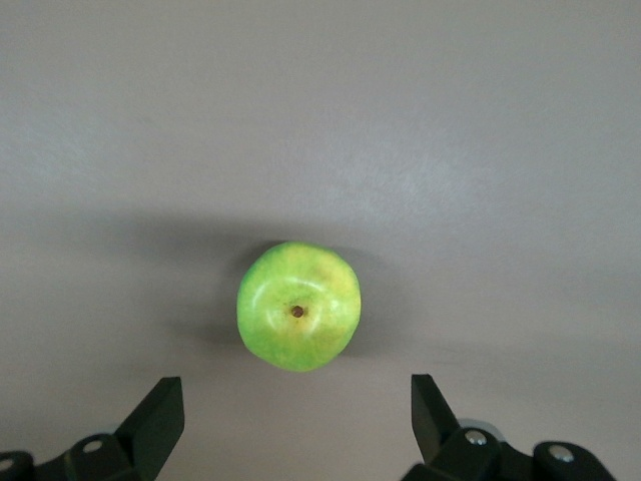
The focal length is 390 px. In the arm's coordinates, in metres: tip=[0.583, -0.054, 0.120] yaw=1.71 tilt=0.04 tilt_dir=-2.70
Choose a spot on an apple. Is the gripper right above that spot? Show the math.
Apple: at (297, 306)
Where the gripper would land: (304, 338)
Error right in the picture ~ -0.003 m
Error up in the picture ~ 0.019 m
Picture right, in the arm's axes = (cos(yaw), sin(yaw)) = (cos(1.71), sin(1.71)) = (-0.139, 0.990)
Picture up, in the arm's axes = (-sin(yaw), cos(yaw)) = (-0.990, -0.139)
Move = error right * picture right + error up * picture up = -0.003 * (-0.139, 0.990) + 0.019 * (-0.990, -0.139) = (-0.018, -0.006) m
Target = tip + move = (0.583, -0.054) + (-0.018, -0.006) = (0.565, -0.060) m
Distance to move = sqrt((-0.018)**2 + (-0.006)**2) = 0.019 m
Lined up (within 0.02 m)? 0.019 < 0.02, so yes
